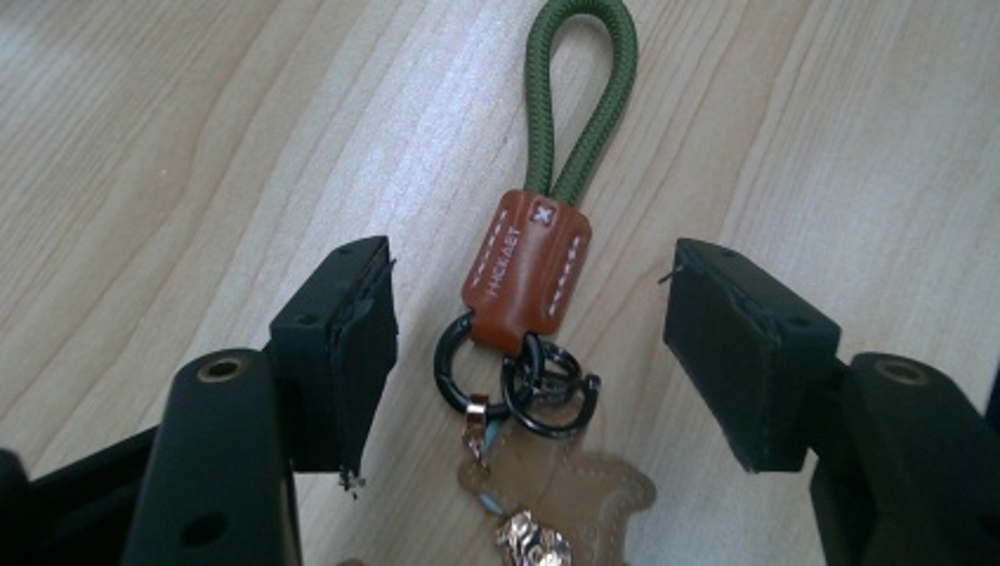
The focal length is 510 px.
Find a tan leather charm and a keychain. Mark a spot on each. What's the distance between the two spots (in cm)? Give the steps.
Tan leather charm: pixel (531, 253), depth ≈ 12.9 cm
Keychain: pixel (564, 494), depth ≈ 12.9 cm
Gap in the image plane ≈ 6.1 cm
Depth gap = 12.9 - 12.9 = 0.0 cm
Total distance = sqrt(gap in the image plane^2 + depth gap^2) = sqrt(6.1^2 + 0.0^2) = 6.1 cm
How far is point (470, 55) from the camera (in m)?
0.150
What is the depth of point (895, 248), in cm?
15.0
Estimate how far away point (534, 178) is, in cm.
13.8
